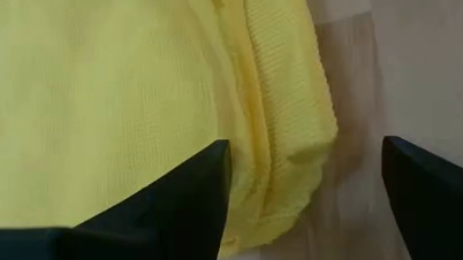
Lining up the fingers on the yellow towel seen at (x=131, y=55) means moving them 0.066m to the left and 0.017m up.
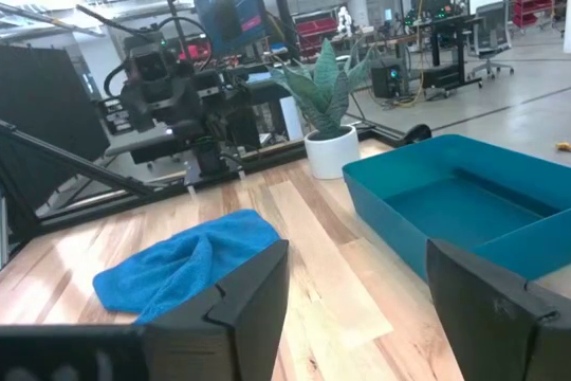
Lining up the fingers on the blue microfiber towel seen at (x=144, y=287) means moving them 0.221m to the left and 0.191m down.
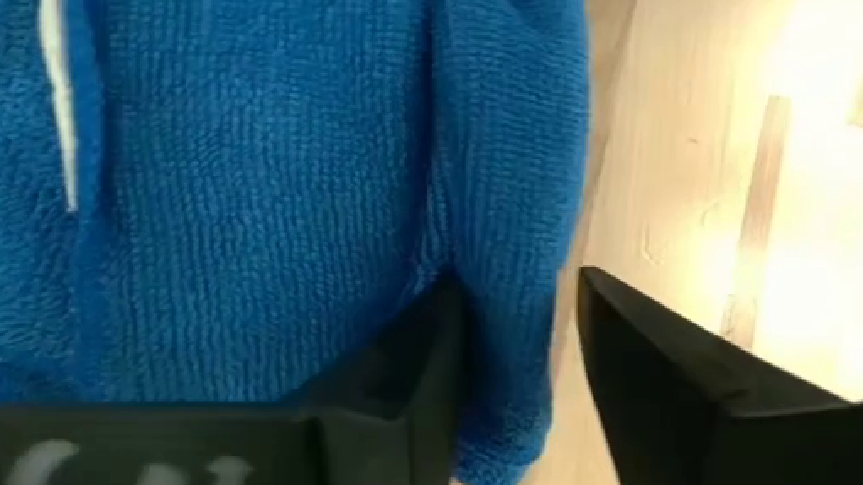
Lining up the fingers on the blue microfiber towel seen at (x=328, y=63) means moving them 0.035m to the left and 0.045m up.
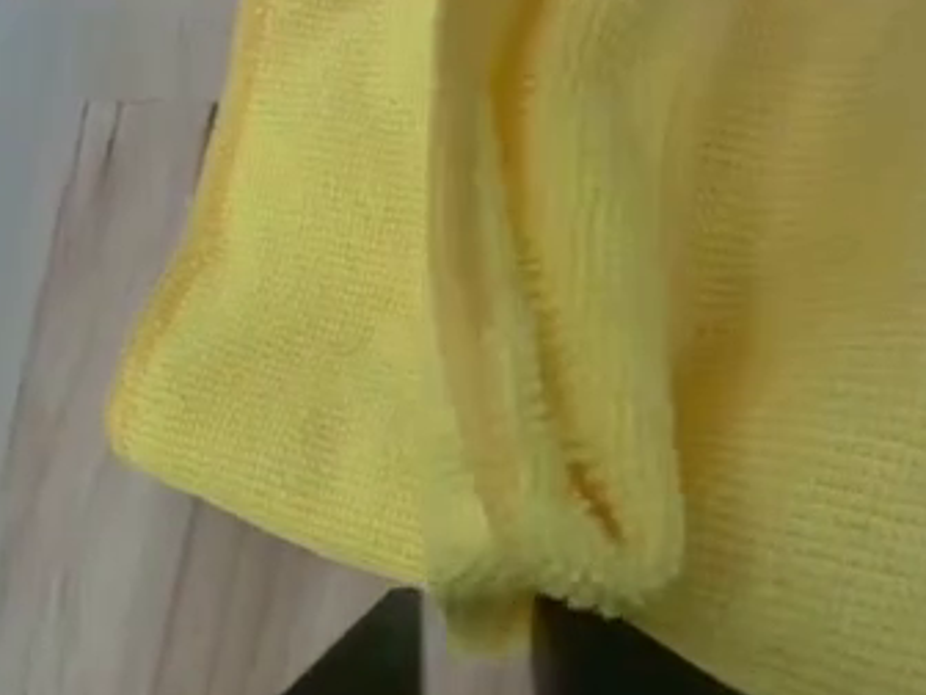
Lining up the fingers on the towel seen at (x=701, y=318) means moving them 0.034m to the right and 0.033m up.
